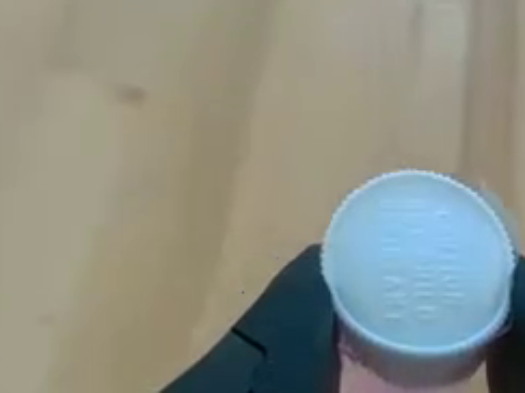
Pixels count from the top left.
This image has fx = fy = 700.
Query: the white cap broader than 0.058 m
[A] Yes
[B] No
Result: B
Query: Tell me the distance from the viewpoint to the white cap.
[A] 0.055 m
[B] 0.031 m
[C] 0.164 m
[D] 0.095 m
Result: D
